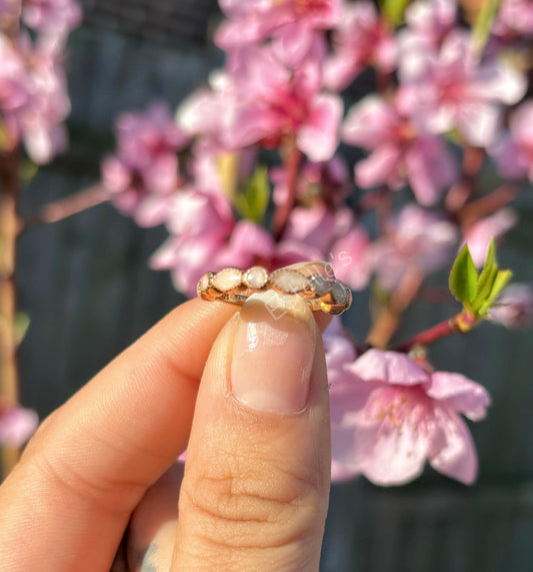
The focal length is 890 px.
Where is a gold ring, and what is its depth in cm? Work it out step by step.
Pixel: (280, 283)
Opposite edges: (198, 283), (350, 290)
Size in the image = √((350 − 198)² + (290 − 283)²) = 152 px
Physical size ≈ 2.1 cm
Distance = focal length × physical size / size in the image = 890 × 2.1 / 152 = 12.3 cm
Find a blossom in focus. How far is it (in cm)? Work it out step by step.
Pixel: (402, 419)
Opposite edges: (332, 411), (482, 417)
Size in the image = √((482 − 332)² + (417 − 411)²) = 150 px
Physical size ≈ 2.5 cm
Distance = focal length × physical size / size in the image = 890 × 2.5 / 150 = 14.8 cm
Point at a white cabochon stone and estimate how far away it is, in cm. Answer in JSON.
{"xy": [288, 281], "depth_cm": 12.0}
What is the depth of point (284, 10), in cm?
17.9
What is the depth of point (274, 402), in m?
0.122
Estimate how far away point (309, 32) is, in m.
0.177
